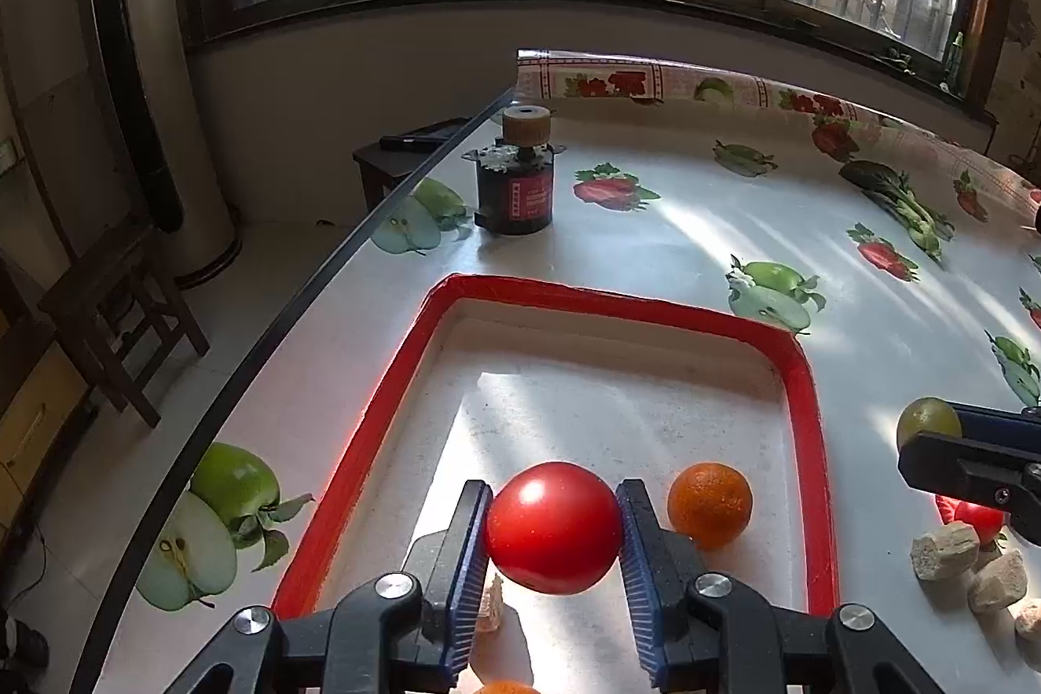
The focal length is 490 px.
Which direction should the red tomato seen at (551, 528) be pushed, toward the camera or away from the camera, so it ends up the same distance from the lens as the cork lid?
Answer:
away from the camera
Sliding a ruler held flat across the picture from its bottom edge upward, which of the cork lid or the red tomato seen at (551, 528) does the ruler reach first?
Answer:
the red tomato
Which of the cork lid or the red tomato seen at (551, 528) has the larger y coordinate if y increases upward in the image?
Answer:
the cork lid
